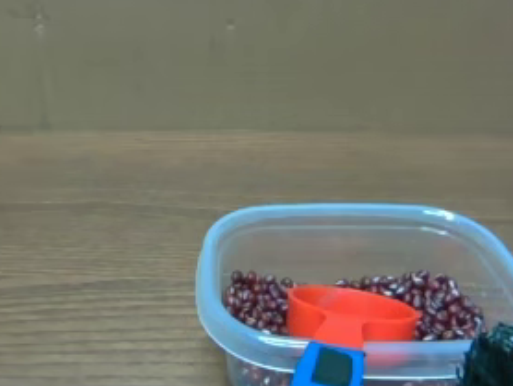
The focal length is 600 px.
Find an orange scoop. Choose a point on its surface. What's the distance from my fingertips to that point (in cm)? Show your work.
Where the fingertips would meet: at (173, 361), depth ≈ 9.5 cm
Orange scoop: at (353, 327), depth ≈ 25.9 cm
Ahead = object depth − fingertip depth = 25.9 − 9.5 = 16.4 cm
Right of the fingertips ≈ 7.8 cm
Down from the fingertips ≈ 4.6 cm
Total distance = √(ahead² + right² + down²) = √(16.4² + 7.8² + 4.6²) = 18.7 cm
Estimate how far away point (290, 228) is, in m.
0.347
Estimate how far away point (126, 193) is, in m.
0.521
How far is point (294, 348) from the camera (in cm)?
25.1
